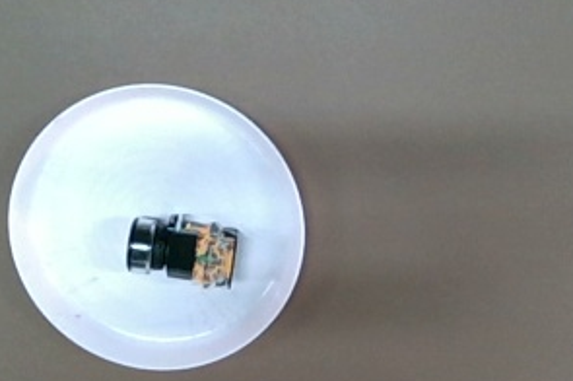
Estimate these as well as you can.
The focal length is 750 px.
### Teleop here, how wide is the small round white plate located at (138,150) so I can set the jaws? Tell me briefly.
18.5 cm, roughly.

